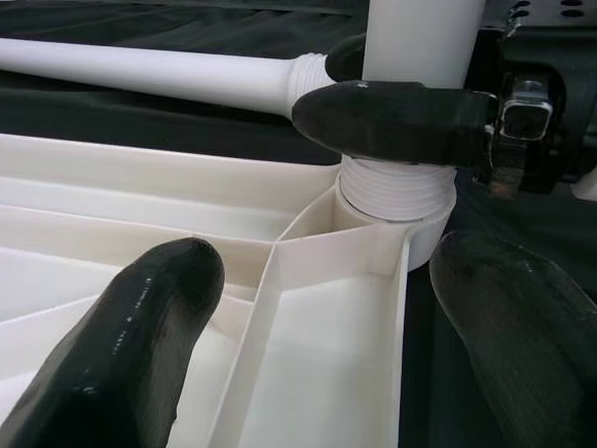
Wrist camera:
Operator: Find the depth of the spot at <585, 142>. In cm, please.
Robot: 12.8 cm
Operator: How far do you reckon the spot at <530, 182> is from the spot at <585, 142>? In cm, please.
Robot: 2.0 cm
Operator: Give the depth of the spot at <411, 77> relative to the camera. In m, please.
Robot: 0.146 m
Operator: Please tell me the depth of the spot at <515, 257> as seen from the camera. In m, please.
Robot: 0.078 m
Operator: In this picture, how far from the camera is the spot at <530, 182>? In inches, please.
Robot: 5.6 in
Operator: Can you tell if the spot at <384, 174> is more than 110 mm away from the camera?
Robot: Yes
